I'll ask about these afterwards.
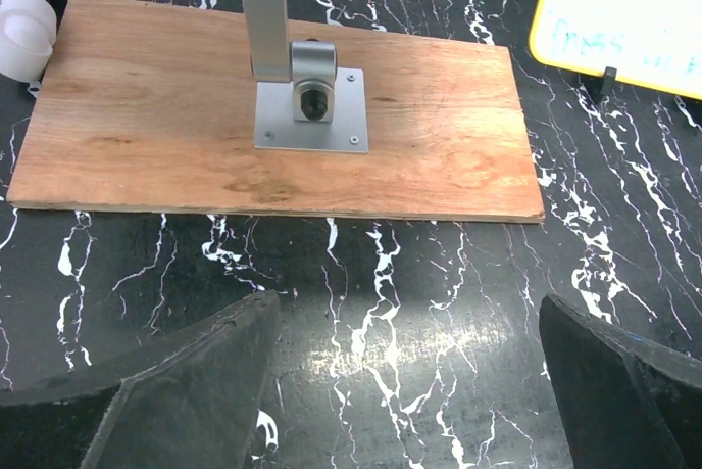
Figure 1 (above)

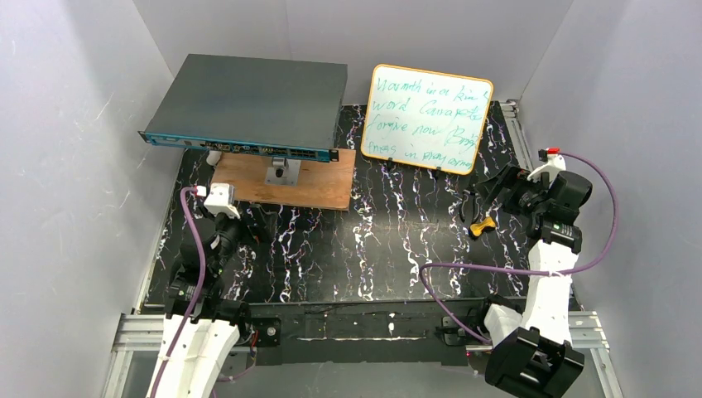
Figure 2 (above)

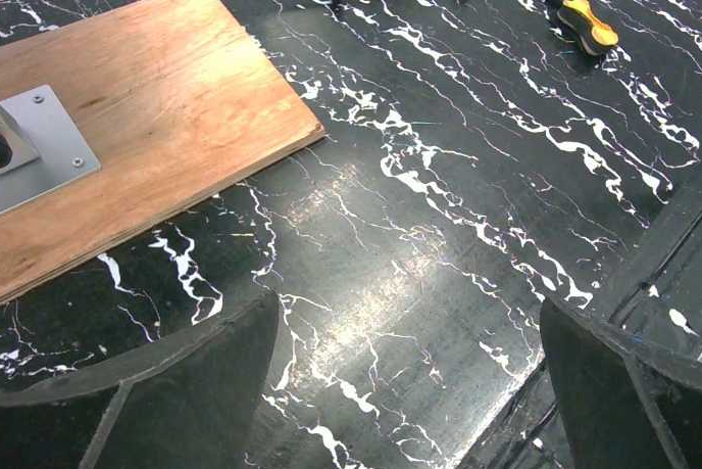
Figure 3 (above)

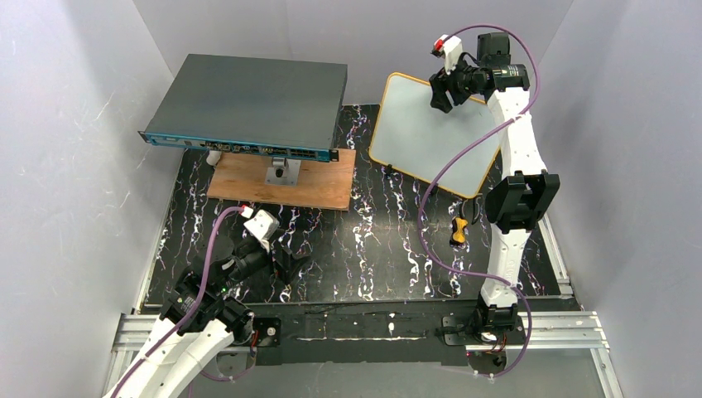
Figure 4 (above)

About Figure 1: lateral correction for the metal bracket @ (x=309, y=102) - left
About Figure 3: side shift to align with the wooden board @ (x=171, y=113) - left by 8.1 inches
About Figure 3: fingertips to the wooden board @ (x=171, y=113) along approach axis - 9.8 inches
